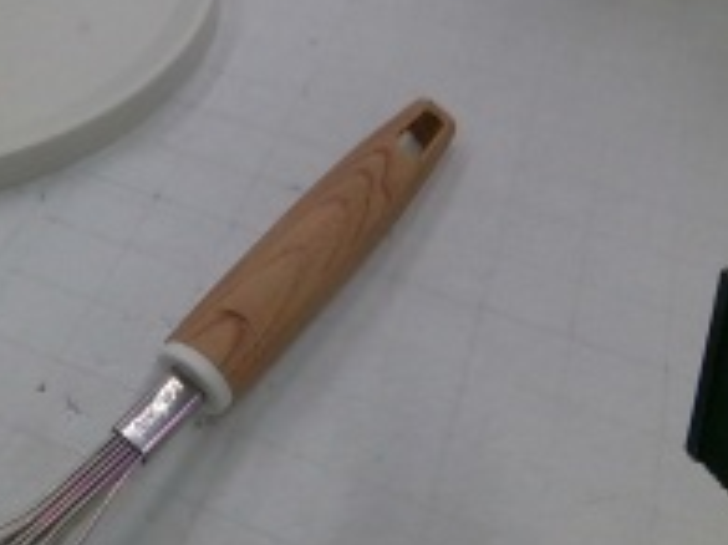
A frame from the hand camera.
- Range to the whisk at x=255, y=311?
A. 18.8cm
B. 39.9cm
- A
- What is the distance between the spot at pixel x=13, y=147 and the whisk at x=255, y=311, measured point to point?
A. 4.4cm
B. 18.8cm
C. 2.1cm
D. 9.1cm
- D
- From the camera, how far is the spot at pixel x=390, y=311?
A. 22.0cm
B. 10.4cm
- A
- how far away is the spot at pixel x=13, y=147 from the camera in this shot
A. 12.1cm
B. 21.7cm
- B
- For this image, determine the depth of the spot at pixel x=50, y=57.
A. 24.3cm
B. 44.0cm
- A
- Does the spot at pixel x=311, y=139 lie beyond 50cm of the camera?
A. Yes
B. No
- B
